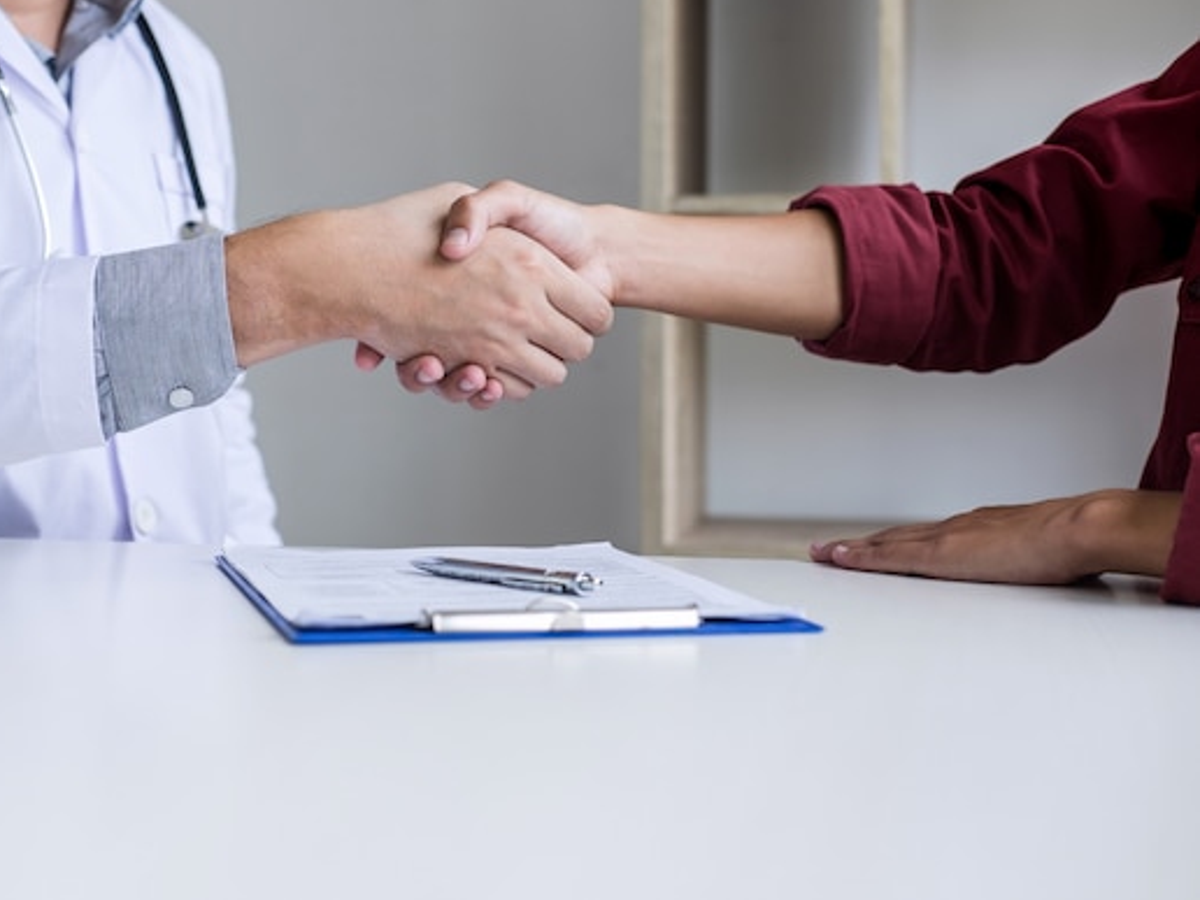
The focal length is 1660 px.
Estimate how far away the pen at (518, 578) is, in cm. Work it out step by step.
Edge pixels: (412, 564), (598, 586)
Real size parallel to the image plane: about 11.2 cm
Size in pixels = sqrt((598 - 412)^2 + (586 - 564)^2) = 187 px
Depth = focal length * real size / size in pixels = 1660 * 11.2 / 187 = 99.4 cm
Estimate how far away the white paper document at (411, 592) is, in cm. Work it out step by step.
Edge pixels: (276, 613), (792, 610)
Real size parallel to the image plane: about 30.2 cm
Size in pixels = sqrt((792 - 276)^2 + (613 - 610)^2) = 516 px
Depth = focal length * real size / size in pixels = 1660 * 30.2 / 516 = 97.2 cm
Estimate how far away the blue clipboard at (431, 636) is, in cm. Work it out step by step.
Edge pixels: (216, 568), (820, 633)
Real size parallel to the image plane: about 31.2 cm
Size in pixels = sqrt((820 - 216)^2 + (633 - 568)^2) = 607 px
Depth = focal length * real size / size in pixels = 1660 * 31.2 / 607 = 85.3 cm
